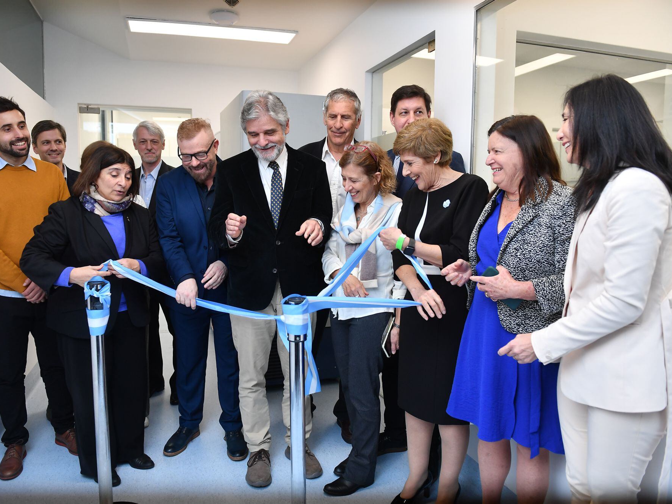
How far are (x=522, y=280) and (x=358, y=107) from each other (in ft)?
5.50

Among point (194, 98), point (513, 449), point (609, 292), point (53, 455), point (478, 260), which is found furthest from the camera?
point (194, 98)

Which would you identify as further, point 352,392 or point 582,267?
point 352,392

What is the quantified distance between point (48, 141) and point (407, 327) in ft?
9.19

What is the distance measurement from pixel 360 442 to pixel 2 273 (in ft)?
6.17

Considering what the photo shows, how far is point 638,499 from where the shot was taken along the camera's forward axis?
4.72 ft

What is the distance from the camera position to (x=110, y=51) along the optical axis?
6.96 m

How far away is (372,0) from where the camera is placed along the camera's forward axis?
4649 millimetres

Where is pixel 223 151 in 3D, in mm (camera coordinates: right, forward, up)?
(-1424, 6280, 1269)

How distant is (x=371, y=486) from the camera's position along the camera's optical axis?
2.33 meters

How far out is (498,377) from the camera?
5.60ft

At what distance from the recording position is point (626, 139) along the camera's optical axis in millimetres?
1311

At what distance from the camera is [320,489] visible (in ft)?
7.56

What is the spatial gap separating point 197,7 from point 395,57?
6.90 ft

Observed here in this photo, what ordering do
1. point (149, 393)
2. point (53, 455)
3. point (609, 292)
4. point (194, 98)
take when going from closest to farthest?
point (609, 292) → point (53, 455) → point (149, 393) → point (194, 98)

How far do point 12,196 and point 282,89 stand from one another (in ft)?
18.8

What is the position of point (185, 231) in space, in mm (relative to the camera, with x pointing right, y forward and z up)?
(-765, 2521, 102)

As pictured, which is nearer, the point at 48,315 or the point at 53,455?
the point at 48,315

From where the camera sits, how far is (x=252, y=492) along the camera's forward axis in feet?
7.58

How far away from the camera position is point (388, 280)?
2.21 metres

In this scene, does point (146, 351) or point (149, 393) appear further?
point (149, 393)

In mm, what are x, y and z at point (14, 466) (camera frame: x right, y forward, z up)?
(-1587, 2428, -1061)

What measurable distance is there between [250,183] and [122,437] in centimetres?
143
